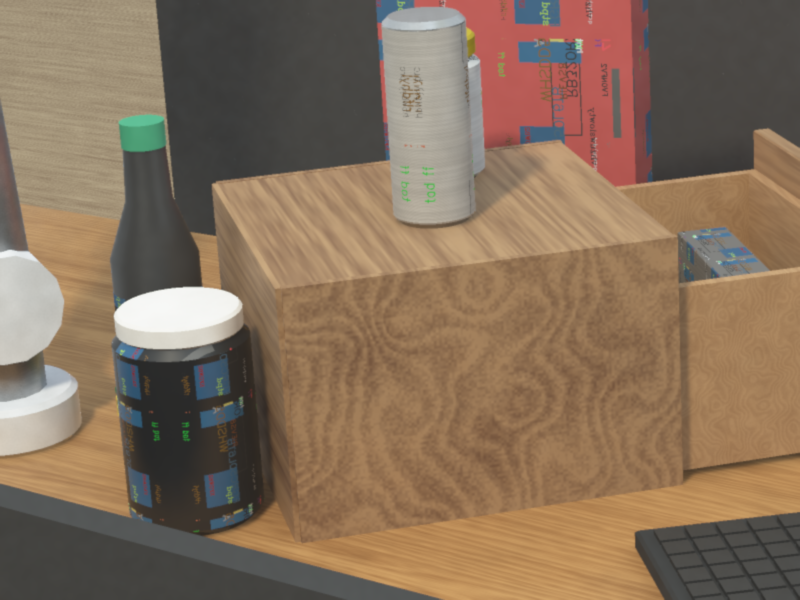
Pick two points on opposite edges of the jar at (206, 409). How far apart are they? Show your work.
Actual span ≈ 8.6 cm
Endpoints: (119, 419), (256, 404)
Span in pixels = √((256 - 119)² + (419 - 404)²) = 138 px
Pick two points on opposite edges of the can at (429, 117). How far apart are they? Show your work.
Actual span ≈ 5.2 cm
Endpoints: (388, 120), (470, 115)
Span in pixels = √((470 - 388)² + (120 - 115)²) = 82 px
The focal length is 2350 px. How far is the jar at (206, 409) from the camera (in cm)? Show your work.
Distance = focal length × actual span / span in pixels = 2350 × 8.6 / 138 = 146.4 cm
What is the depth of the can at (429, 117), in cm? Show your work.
Distance = focal length × actual span / span in pixels = 2350 × 5.2 / 82 = 149.0 cm
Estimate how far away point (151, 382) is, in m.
1.436
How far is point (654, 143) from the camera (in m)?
2.075
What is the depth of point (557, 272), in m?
1.437
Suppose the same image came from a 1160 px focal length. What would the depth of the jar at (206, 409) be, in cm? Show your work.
Distance = focal length × actual span / span in pixels = 1160 × 8.6 / 138 = 72.3 cm
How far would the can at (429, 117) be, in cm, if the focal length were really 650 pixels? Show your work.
Distance = focal length × actual span / span in pixels = 650 × 5.2 / 82 = 41.2 cm
